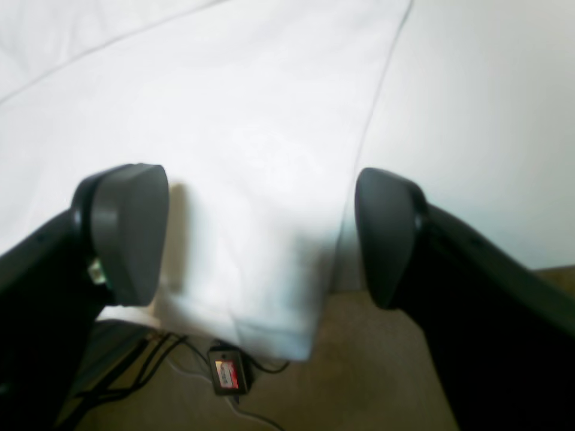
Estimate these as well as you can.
The depth gap between the surface at (291, 261) and the farther surface at (357, 339) is 65.4 cm.
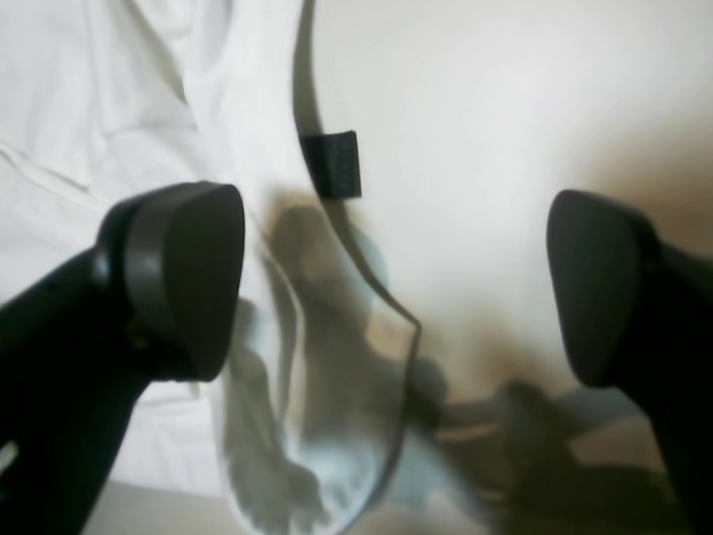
The depth gap between the surface at (538, 309) and the farther small black label at (333, 162) is 2.1 cm.
